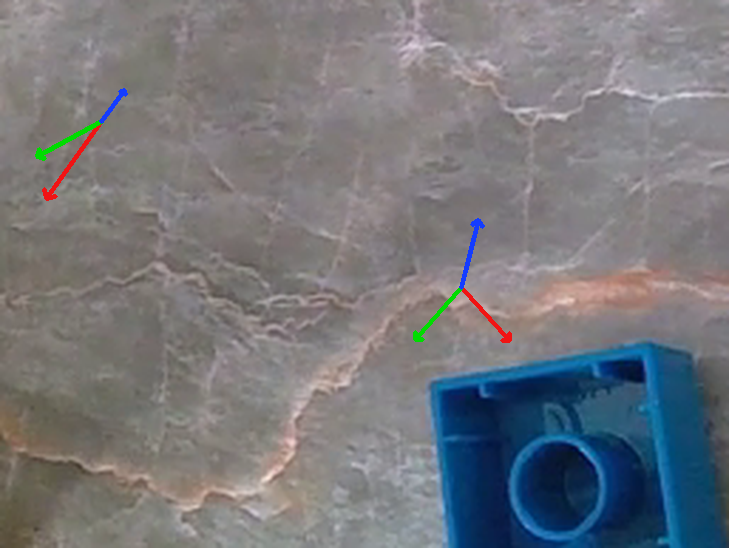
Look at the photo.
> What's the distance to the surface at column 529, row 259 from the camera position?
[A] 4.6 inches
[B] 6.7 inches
B
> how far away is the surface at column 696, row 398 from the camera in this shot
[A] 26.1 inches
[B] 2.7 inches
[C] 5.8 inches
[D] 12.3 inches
C
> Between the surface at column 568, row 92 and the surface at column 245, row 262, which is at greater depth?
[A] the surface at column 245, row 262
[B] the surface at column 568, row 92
A
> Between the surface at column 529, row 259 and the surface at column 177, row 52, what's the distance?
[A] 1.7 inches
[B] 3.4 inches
B
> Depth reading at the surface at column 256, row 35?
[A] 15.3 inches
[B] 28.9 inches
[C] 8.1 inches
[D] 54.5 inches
C
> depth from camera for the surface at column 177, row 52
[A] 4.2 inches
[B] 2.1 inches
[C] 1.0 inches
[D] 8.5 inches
D
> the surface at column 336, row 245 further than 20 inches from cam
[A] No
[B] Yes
A
